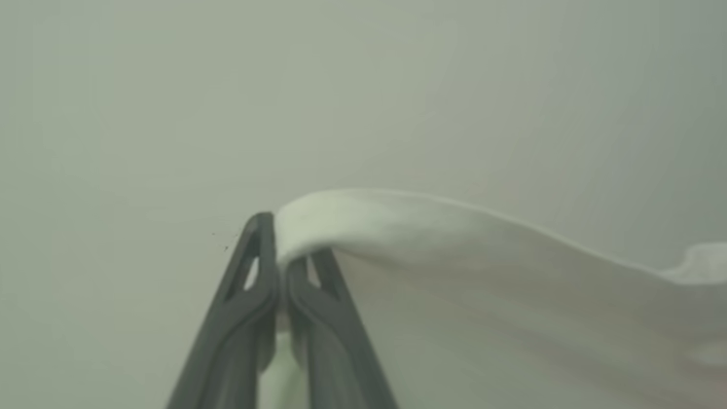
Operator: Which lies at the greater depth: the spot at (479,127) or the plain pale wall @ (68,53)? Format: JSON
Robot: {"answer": "spot at (479,127)"}
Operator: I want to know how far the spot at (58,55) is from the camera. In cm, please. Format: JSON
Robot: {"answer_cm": 33.3}
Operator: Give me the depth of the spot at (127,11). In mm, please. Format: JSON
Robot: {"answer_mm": 345}
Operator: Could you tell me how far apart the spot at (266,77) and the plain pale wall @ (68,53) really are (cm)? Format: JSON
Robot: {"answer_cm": 15.3}
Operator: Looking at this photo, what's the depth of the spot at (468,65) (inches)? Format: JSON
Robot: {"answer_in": 16.9}
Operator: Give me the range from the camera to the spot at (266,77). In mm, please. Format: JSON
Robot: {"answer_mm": 369}
